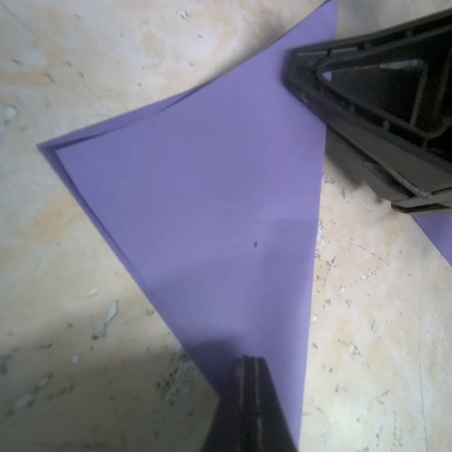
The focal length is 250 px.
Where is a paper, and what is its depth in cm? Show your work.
Position in the image: (192, 177)
Edge pixels: (78, 201), (317, 222)
Span in pixels = sqrt((317 - 78)^2 + (222 - 201)^2) = 240 px
Physical span: about 9.7 cm
Depth = focal length * physical span / span in pixels = 250 * 9.7 / 240 = 10.1 cm
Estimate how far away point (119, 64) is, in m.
0.09
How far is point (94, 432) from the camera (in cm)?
6.9
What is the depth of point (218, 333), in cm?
8.9
